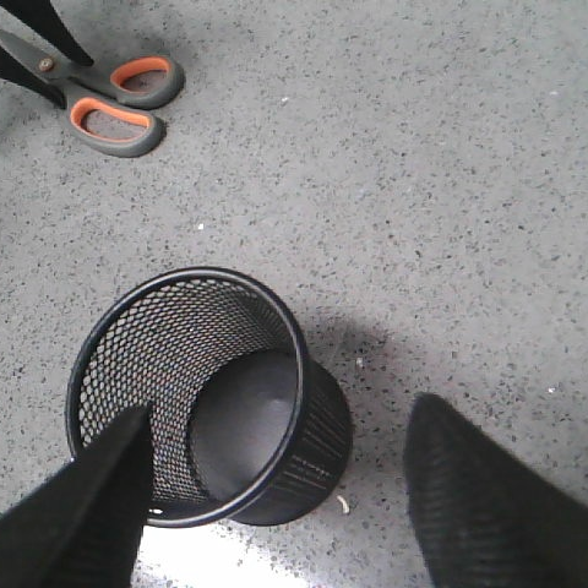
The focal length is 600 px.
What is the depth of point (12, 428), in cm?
32.8
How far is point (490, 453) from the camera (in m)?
0.089
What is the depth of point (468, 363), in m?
0.275
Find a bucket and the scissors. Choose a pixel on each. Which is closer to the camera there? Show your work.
Bucket: at (320, 453), depth ≈ 23.1 cm
Scissors: at (112, 104), depth ≈ 39.4 cm
Comparison: 23.1 < 39.4
Closer: bucket
